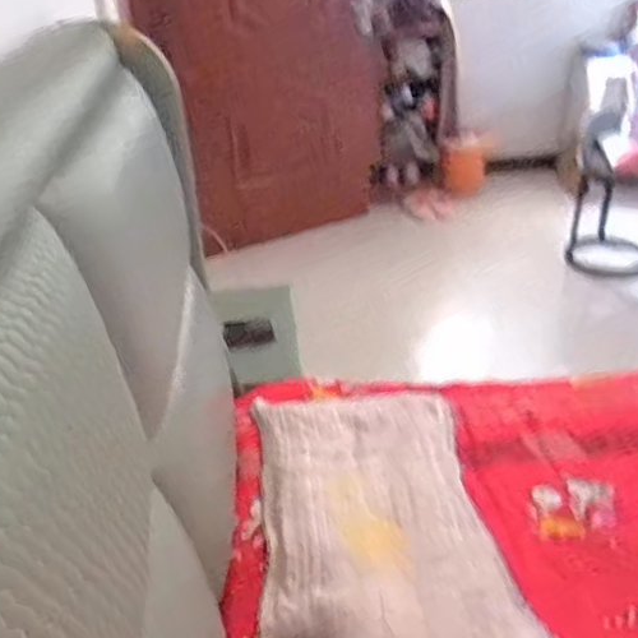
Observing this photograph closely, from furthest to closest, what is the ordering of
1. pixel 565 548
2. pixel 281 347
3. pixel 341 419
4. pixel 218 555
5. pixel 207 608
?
pixel 281 347, pixel 341 419, pixel 565 548, pixel 218 555, pixel 207 608

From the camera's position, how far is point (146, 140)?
121.0 centimetres

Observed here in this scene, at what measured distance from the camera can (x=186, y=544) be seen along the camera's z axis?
3.050ft

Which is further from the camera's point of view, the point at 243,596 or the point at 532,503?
the point at 532,503

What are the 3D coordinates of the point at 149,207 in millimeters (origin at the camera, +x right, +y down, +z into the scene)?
(-265, -173, 1136)

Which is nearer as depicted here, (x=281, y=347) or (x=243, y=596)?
(x=243, y=596)

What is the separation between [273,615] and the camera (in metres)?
1.057

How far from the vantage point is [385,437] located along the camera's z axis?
1414 millimetres

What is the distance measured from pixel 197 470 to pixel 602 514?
0.711 meters

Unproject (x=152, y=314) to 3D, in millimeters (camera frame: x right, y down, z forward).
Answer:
(-241, -6, 1039)

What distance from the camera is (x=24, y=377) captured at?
1.712ft

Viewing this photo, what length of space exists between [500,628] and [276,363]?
0.935m

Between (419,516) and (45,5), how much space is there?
1.369 metres

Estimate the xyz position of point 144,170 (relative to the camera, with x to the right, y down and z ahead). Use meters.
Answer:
(-0.279, -0.235, 1.164)

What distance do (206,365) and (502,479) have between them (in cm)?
60.8

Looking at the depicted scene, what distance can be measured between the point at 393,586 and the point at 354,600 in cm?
6.6

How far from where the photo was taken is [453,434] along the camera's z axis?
1.496 meters

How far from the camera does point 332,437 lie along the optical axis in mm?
1403

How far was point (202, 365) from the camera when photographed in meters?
1.343

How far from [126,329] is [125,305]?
33mm

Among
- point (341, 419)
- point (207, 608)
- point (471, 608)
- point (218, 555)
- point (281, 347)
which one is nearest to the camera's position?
point (207, 608)

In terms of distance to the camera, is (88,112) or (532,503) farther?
(532,503)

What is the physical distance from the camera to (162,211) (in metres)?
1.213
